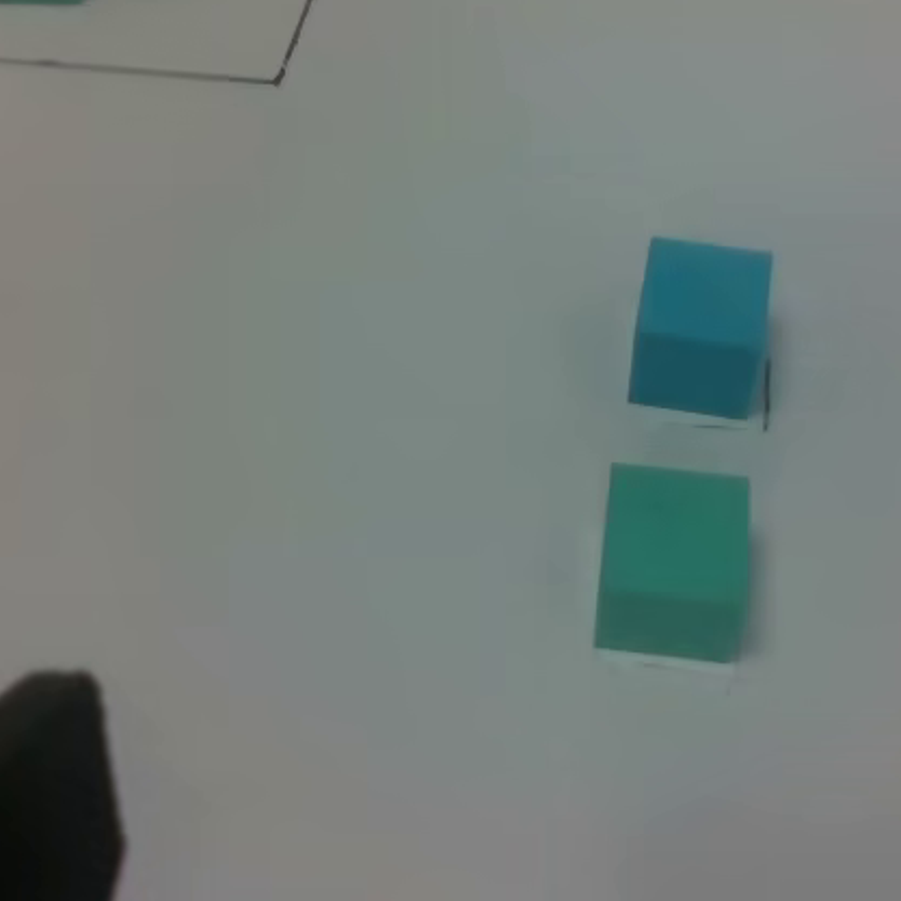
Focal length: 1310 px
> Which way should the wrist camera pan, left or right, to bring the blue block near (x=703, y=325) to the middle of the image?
Right.
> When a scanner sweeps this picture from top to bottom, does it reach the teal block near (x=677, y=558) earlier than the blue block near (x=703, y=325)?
No.
